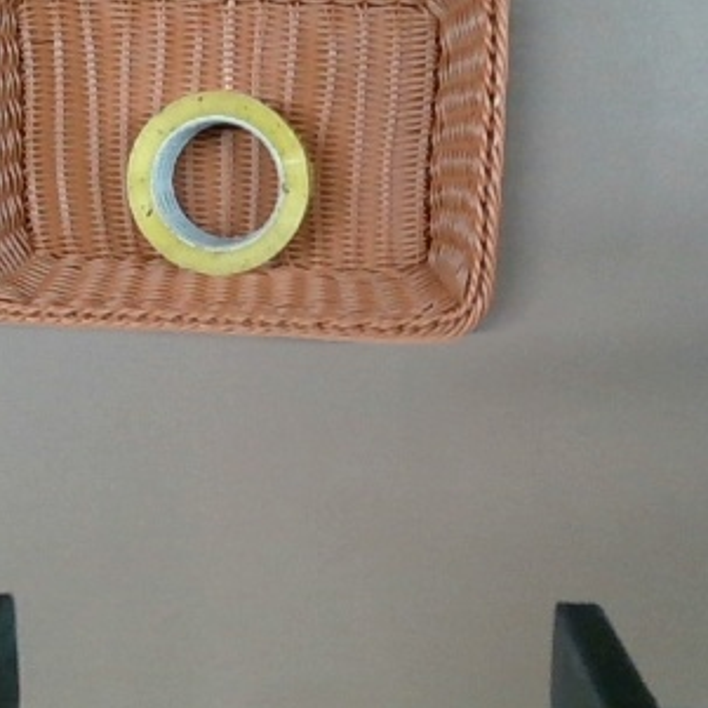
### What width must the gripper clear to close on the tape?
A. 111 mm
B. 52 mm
A

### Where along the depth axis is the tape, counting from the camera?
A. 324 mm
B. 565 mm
B

